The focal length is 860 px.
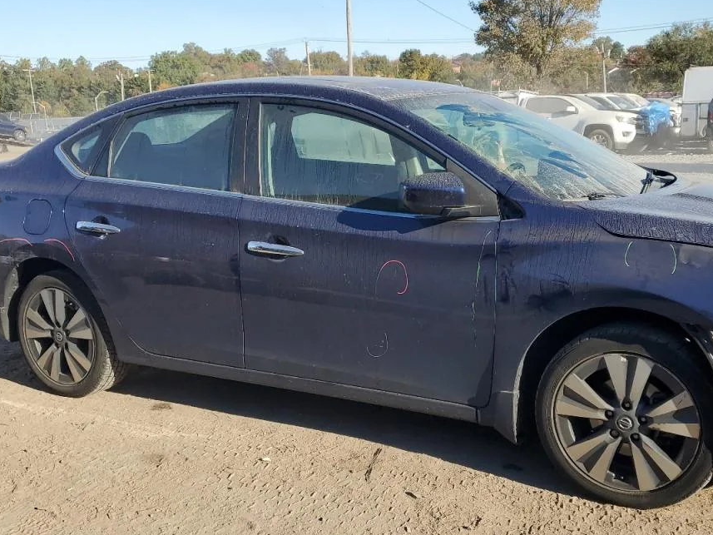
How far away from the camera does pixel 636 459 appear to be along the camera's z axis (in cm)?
339

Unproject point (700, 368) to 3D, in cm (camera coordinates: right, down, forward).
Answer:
(135, 39, 326)

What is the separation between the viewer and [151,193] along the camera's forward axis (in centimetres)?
463

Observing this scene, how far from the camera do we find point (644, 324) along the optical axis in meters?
3.38

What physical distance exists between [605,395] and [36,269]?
3379 mm

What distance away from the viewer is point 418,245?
3784mm

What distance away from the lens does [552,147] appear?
4.26 m

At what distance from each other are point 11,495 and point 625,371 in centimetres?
276

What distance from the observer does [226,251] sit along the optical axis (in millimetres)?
4304

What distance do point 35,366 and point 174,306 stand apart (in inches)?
48.0

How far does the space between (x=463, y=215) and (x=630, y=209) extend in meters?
0.70

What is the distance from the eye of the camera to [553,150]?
13.9 ft

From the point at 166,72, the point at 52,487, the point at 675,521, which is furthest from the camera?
the point at 166,72

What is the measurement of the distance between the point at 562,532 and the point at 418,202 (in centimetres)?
148

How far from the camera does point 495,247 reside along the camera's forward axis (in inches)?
142

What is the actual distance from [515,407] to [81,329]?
2620 millimetres

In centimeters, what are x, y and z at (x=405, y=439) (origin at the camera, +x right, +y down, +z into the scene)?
(25, 88, 433)

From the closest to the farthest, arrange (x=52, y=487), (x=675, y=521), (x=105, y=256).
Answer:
(x=675, y=521)
(x=52, y=487)
(x=105, y=256)

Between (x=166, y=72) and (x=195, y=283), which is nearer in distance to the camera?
(x=195, y=283)

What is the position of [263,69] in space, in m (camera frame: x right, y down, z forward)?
(-7.26, -15.56, 69.34)

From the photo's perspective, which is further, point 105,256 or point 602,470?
point 105,256

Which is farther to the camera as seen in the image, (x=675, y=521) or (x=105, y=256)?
(x=105, y=256)

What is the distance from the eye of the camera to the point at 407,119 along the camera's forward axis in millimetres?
3985
